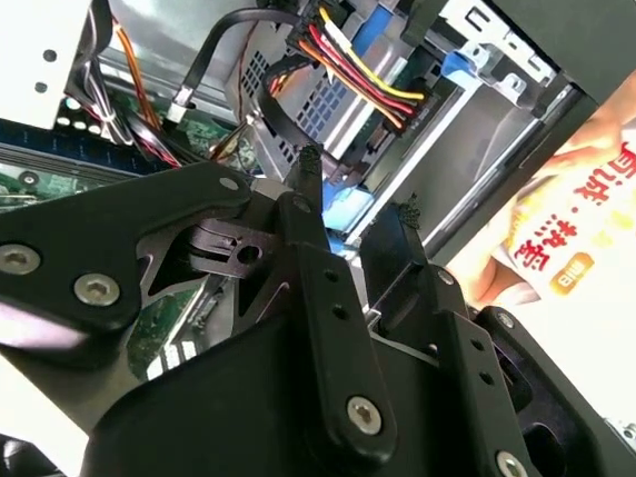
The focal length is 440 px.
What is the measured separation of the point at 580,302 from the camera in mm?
685

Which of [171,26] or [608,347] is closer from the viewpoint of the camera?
[171,26]

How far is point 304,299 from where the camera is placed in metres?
0.081

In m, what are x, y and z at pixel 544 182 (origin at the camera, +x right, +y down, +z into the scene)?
(0.374, -0.092, 0.725)

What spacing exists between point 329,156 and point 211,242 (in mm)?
87

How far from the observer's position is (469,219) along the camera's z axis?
245 millimetres

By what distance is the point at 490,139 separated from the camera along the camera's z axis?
0.250 m

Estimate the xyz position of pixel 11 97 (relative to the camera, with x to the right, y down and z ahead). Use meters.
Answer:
(-0.087, -0.040, 0.122)

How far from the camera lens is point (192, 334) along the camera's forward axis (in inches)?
19.01

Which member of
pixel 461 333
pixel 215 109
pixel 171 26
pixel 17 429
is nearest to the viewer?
pixel 17 429

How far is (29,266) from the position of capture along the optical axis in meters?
0.064

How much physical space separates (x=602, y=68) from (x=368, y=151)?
0.370 feet

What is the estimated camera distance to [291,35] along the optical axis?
179 millimetres

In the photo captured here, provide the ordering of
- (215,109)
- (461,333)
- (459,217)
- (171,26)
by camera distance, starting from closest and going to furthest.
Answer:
(461,333), (459,217), (171,26), (215,109)

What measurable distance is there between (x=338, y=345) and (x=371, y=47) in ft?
0.547

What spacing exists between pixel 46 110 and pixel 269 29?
7.06 inches

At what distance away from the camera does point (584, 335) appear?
0.700 metres

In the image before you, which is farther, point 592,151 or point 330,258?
point 592,151

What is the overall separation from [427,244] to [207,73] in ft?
0.628

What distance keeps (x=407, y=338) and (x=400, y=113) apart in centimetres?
11.2

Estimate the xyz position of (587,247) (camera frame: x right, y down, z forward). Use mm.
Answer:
(413, 14, 674)

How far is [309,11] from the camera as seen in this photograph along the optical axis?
6.83 inches

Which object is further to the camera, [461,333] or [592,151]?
[592,151]
